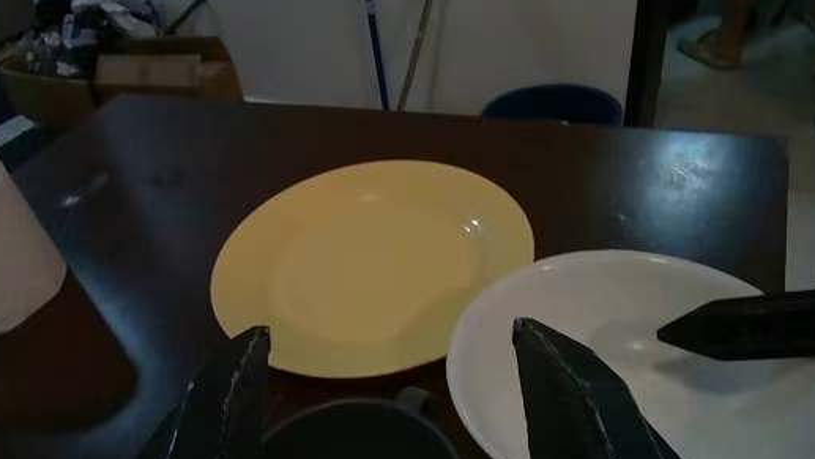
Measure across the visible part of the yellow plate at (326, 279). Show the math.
Real size ≈ 21.2 cm
Opposite edges: (213, 308), (530, 229)
Size in the image = √((530 - 213)² + (308 - 229)²) = 327 px
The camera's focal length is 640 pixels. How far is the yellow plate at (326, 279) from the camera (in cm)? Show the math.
Depth = focal length × real size / size in the image = 640 × 21.2 / 327 = 41.5 cm
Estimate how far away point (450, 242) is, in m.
0.437
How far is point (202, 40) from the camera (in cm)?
158.2
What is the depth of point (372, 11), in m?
1.480
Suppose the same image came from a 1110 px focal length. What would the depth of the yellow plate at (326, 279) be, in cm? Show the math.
Depth = focal length × real size / size in the image = 1110 × 21.2 / 327 = 72.0 cm
